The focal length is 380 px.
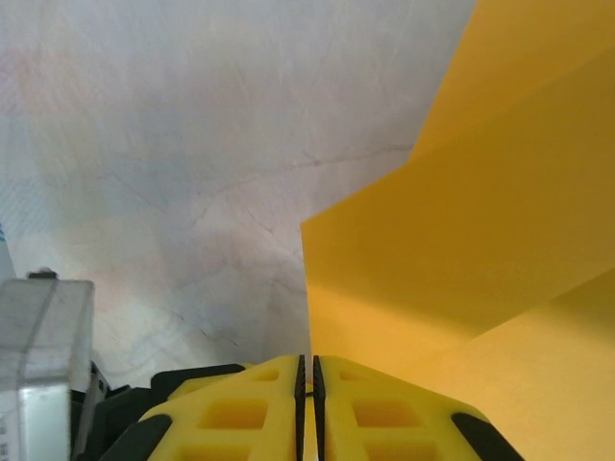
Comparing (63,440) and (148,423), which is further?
(63,440)

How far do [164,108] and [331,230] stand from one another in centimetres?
11.1

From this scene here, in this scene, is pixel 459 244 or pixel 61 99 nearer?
pixel 459 244

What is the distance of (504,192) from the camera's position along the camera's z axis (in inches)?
3.67

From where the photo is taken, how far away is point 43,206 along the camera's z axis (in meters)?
0.358

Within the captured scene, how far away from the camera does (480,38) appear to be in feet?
0.301

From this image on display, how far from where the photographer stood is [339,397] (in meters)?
0.068

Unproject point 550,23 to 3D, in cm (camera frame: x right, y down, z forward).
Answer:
(5.4, -4.6, 8.2)

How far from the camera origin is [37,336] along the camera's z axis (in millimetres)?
90

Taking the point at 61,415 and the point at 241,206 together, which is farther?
the point at 241,206

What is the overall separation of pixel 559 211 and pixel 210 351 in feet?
0.630

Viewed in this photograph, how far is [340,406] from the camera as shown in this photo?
0.065 metres

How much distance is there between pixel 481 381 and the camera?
11.4 cm

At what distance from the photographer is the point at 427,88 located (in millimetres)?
103

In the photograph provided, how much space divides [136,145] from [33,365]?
0.152 m

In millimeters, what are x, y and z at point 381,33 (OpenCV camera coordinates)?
(22, -57, 108)

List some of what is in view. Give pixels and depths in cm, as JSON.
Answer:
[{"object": "sheet", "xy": [461, 250], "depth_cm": 10.5}]

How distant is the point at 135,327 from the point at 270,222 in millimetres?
188
